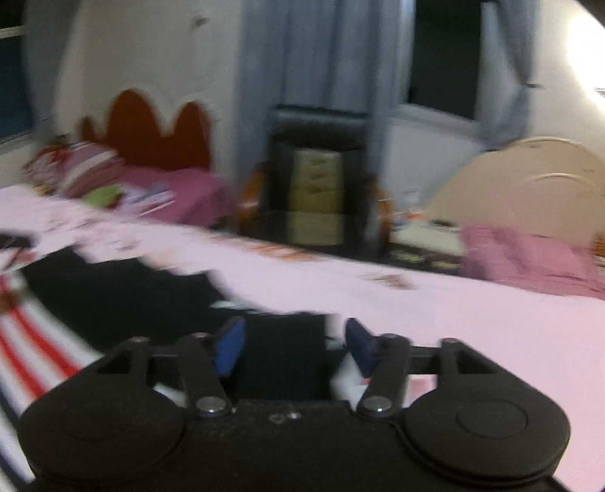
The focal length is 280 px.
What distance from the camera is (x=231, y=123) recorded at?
1.38 meters

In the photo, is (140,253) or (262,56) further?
(262,56)

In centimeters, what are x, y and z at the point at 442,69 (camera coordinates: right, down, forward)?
(74.1, -96.4, 106.8)

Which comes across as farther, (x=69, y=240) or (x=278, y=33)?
(x=278, y=33)

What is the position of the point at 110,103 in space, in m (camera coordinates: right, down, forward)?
(-1.268, -1.030, 1.362)

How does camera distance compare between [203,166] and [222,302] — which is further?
[203,166]

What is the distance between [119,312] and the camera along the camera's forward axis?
0.661ft

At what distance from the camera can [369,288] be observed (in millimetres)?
317

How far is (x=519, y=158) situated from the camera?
41.48 inches

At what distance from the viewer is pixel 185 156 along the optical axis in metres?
1.46

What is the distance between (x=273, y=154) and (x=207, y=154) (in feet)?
1.68

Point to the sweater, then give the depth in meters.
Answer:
(124, 295), 0.219 meters

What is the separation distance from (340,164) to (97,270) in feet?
3.58

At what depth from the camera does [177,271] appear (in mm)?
308

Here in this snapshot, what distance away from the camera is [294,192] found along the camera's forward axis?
120.1cm

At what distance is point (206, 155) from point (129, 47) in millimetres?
1029

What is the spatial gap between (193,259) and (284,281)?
0.386 ft

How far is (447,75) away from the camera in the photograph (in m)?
1.08
